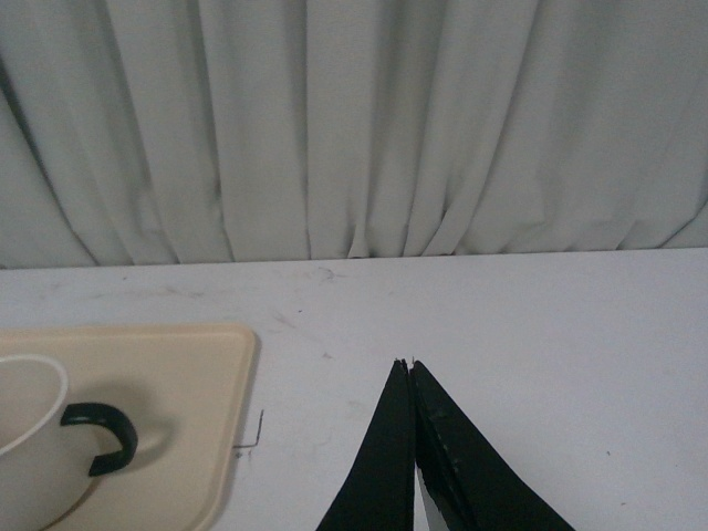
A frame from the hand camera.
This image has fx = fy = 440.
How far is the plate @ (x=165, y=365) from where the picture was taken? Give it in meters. 0.428 m, roughly.
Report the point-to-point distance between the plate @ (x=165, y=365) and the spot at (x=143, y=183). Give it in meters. I'd say 0.202 m.
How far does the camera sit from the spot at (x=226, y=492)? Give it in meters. The camera is 0.321 m from the spot at (x=226, y=492).
